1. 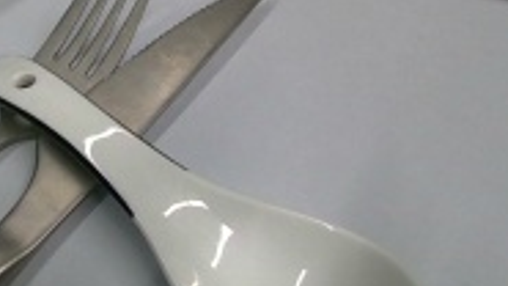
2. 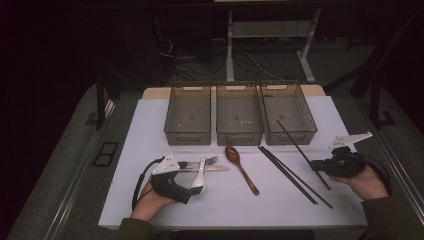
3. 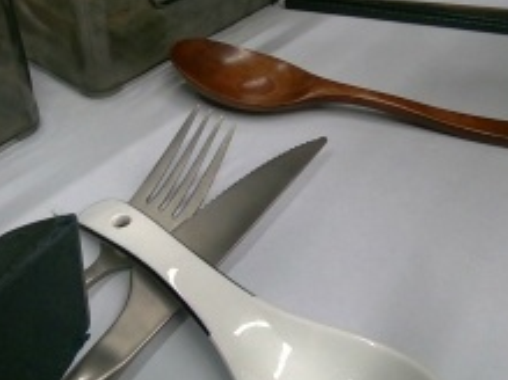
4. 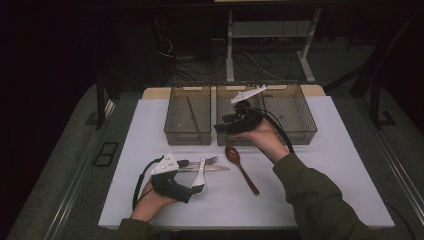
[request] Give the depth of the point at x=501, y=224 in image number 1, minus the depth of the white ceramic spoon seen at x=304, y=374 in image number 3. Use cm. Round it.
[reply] 4 cm
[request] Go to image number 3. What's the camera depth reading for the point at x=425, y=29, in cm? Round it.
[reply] 31 cm
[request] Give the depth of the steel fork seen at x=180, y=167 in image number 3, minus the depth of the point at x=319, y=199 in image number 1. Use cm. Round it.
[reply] 4 cm
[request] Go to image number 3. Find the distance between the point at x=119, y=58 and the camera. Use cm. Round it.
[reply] 22 cm
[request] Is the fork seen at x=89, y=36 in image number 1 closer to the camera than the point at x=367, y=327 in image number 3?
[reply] no
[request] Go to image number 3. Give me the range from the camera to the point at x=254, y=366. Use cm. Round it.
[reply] 13 cm
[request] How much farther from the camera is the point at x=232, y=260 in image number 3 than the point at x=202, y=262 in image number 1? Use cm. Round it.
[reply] 4 cm
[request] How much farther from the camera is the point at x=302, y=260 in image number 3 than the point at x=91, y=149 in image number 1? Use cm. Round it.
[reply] 3 cm
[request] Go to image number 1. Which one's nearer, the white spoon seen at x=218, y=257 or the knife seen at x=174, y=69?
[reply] the white spoon
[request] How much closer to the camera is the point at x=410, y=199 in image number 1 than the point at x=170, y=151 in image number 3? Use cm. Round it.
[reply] 4 cm
